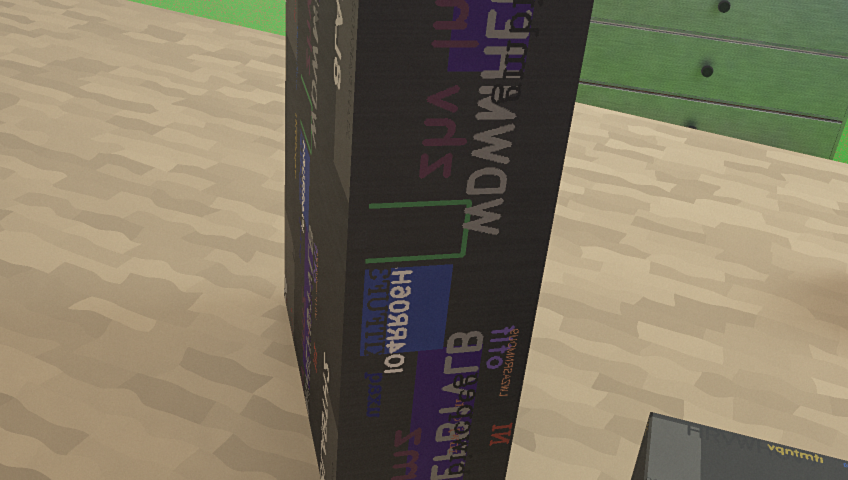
The surface at (453, 238) — depth?
Answer:
25.7 cm
The surface at (401, 267) — depth?
Answer:
25.7 cm
The surface at (320, 359) — depth?
Answer:
31.8 cm
The surface at (380, 329) — depth?
Answer:
26.7 cm
The surface at (296, 274) — depth?
Answer:
38.0 cm
The surface at (486, 92) — depth?
Answer:
23.5 cm
